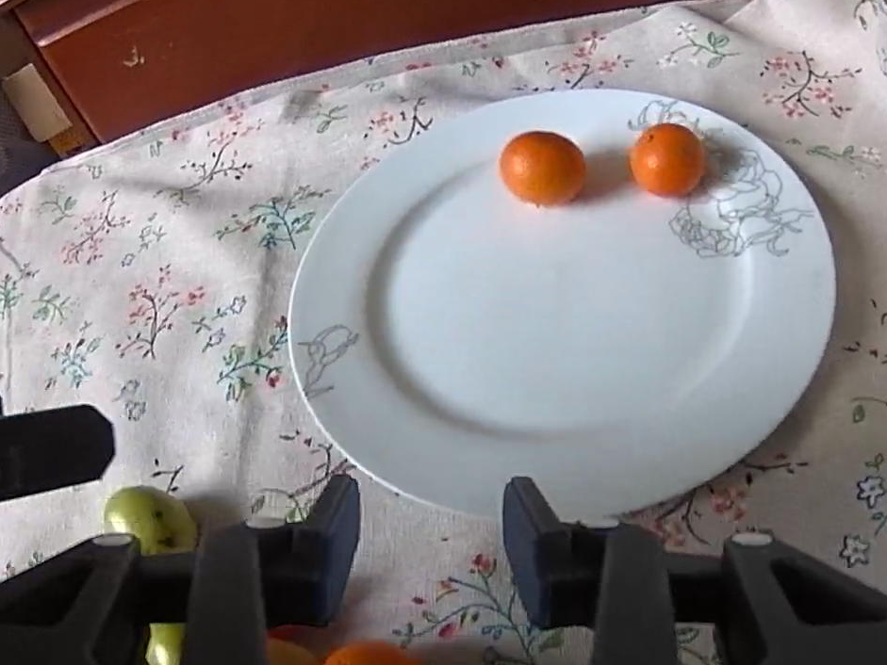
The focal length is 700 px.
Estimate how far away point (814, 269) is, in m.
0.215
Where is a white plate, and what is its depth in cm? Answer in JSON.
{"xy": [612, 346], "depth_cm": 23.4}
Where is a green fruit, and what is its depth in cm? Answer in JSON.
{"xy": [145, 511], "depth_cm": 22.5}
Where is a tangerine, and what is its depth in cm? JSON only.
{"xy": [360, 660], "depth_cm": 17.2}
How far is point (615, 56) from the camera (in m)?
0.338
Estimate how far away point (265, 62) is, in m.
0.376
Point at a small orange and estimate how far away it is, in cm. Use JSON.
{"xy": [543, 168], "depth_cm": 26.5}
